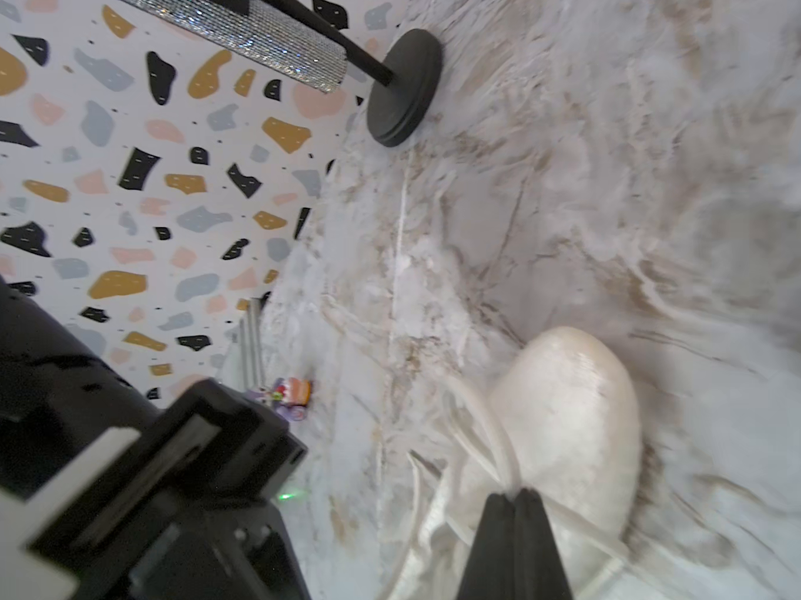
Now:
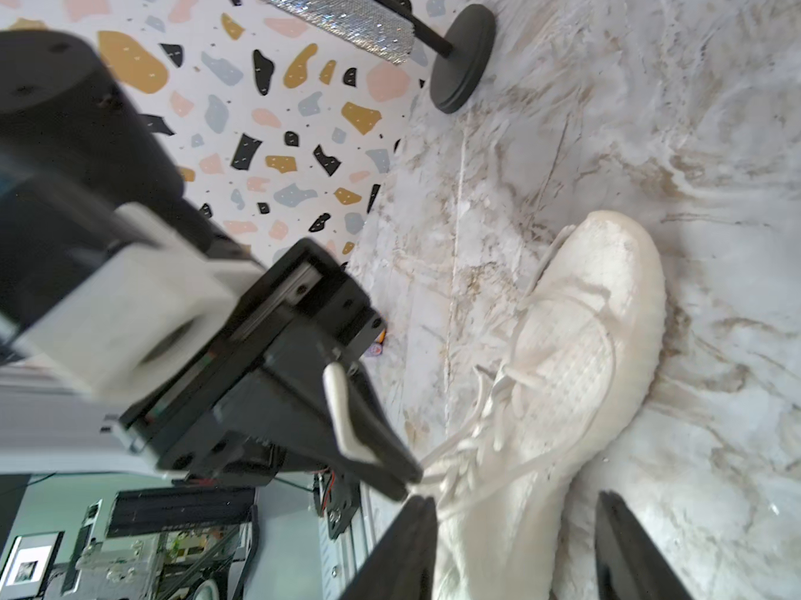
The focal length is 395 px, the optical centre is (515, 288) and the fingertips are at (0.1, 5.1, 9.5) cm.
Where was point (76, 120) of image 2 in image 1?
out of view
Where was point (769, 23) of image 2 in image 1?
[750, 129]
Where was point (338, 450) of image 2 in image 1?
out of view
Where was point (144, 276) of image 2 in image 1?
out of view
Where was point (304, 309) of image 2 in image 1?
[193, 486]
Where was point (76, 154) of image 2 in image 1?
out of view
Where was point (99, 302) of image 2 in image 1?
out of view
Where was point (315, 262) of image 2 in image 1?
[210, 413]
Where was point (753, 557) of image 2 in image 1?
out of view
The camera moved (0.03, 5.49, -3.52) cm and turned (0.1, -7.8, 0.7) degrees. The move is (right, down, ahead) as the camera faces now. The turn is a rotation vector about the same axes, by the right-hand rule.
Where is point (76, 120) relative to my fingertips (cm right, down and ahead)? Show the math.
Match in image 1: out of view, so can't triangulate
Depth ≈ 13.8 cm
Right of the camera ≈ -15.4 cm
Down from the camera ≈ -5.5 cm
From the fingertips = (right, down, depth) − fingertips = (-15.4, -5.5, 13.8) − (0.1, 5.1, 9.5) = (-15.5, -10.6, 4.3) cm
Would the fingertips close on that exact spot? no
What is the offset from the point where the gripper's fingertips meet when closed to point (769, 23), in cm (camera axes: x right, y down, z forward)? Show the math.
Match in image 1: (750, 129)
Lens distortion: small, but non-square pixels can throw off triangulation
Depth ≈ 19.3 cm
Right of the camera ≈ 12.5 cm
Down from the camera ≈ -12.1 cm
From the fingertips = (right, down, depth) − fingertips = (12.5, -12.1, 19.3) − (0.1, 5.1, 9.5) = (12.4, -17.2, 9.8) cm
Would the fingertips close on that exact spot? no
